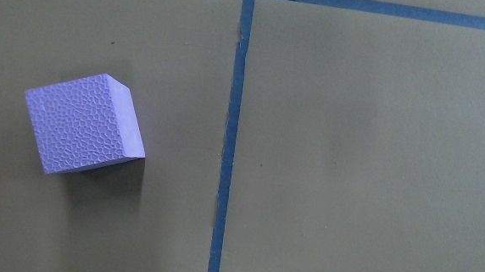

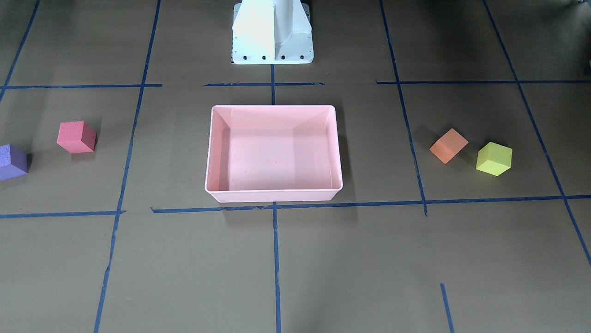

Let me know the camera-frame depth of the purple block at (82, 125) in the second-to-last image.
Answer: 0.278 metres
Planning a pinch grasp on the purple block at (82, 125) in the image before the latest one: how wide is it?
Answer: 0.078 metres
